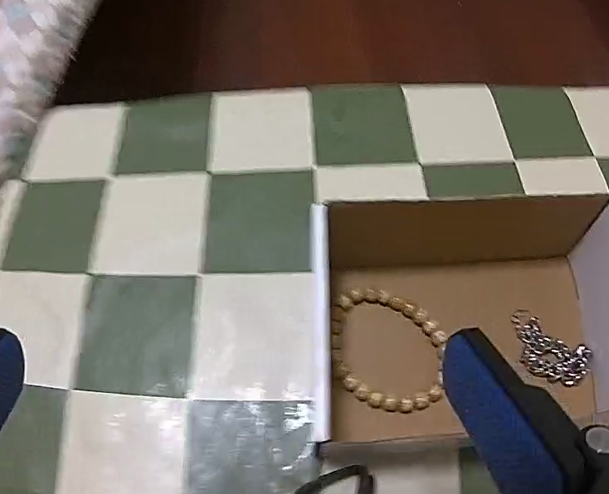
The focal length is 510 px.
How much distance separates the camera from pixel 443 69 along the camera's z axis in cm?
103.8

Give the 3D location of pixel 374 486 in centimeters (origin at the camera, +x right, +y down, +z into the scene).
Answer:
(4.2, 13.1, 25.7)

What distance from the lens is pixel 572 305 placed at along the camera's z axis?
0.306 metres

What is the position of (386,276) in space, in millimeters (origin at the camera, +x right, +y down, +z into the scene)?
(52, 19, 319)

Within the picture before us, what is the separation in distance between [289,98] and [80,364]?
255mm

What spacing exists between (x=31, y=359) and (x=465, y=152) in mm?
339

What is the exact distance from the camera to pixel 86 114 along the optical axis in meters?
0.394

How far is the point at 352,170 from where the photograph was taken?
0.361 meters

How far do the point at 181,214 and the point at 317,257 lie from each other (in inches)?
5.38

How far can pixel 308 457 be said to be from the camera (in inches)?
10.62

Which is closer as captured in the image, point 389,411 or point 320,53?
point 389,411

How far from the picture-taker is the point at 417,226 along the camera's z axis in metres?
0.281

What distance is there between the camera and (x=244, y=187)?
0.355 m

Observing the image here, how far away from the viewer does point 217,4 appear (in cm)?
116.9

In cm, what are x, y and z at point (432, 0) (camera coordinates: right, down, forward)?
(34.6, -61.2, 116.3)

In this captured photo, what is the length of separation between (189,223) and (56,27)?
0.339 meters

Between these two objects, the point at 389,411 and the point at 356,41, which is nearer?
the point at 389,411

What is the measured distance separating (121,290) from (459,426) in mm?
227

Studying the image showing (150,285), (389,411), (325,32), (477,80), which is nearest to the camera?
(389,411)

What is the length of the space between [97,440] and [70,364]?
0.053 meters

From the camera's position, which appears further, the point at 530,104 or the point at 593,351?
the point at 530,104

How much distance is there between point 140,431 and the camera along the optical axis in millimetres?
275

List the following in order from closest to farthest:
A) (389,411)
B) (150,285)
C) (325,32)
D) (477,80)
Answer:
(389,411) < (150,285) < (477,80) < (325,32)
